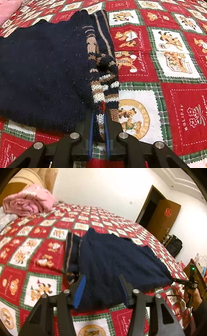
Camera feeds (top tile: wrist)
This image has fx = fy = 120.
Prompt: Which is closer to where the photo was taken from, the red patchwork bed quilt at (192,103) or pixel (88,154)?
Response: pixel (88,154)

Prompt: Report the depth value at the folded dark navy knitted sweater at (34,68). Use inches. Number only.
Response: 6.8

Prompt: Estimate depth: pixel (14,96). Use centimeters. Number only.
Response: 14.6

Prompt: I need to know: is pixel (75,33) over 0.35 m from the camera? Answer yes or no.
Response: No.

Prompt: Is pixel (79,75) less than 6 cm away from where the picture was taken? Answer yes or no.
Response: No.

